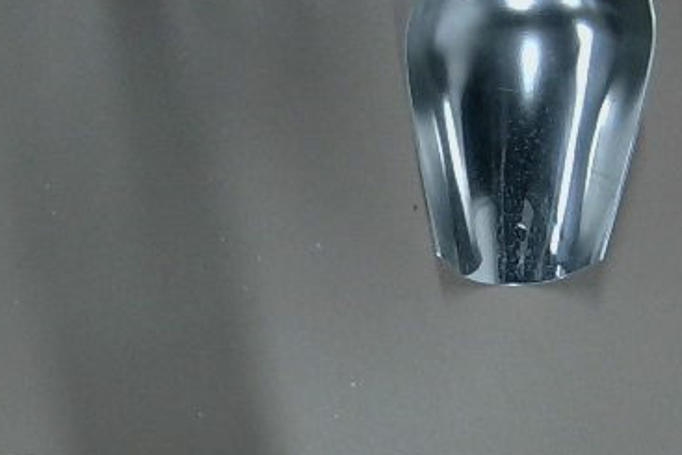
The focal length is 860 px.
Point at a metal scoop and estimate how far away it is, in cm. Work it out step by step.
Position in the image: (530, 25)
Endpoints: (407, 62), (649, 62)
Size in the image = 649 - 407 = 242 px
Actual size: about 9.4 cm
Depth = focal length * actual size / size in the image = 860 * 9.4 / 242 = 33.4 cm
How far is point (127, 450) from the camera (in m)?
0.387
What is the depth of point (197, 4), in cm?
37.8
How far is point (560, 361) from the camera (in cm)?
37.5
